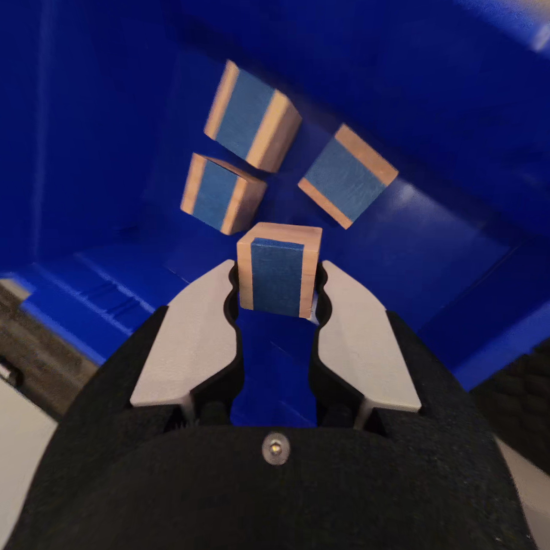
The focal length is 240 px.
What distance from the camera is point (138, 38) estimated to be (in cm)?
15.0

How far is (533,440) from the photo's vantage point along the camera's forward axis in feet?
0.556

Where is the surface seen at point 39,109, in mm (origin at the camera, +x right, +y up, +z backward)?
(-125, 88, -133)

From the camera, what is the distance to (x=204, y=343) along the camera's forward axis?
7.7cm

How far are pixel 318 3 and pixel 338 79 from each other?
0.040 metres

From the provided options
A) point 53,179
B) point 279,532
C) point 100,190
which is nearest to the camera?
point 279,532

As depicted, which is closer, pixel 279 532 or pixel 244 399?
pixel 279 532

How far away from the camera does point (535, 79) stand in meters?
0.065

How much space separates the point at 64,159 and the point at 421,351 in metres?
0.218

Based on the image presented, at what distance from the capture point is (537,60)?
0.199ft

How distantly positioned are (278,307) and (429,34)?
4.45 inches

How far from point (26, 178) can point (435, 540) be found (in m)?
0.226

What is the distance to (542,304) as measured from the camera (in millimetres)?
119

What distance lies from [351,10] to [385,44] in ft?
0.051

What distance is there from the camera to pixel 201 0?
134mm

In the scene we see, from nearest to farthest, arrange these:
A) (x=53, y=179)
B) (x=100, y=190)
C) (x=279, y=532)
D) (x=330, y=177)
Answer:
(x=279, y=532) → (x=330, y=177) → (x=53, y=179) → (x=100, y=190)

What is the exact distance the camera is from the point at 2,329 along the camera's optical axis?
183.9 cm

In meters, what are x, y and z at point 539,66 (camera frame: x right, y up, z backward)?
(0.068, 0.053, -0.062)

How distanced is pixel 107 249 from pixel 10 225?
0.225 feet

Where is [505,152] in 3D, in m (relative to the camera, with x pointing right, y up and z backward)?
(0.093, 0.049, -0.097)

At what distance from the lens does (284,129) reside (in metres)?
0.149

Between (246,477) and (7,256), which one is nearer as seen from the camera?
(246,477)
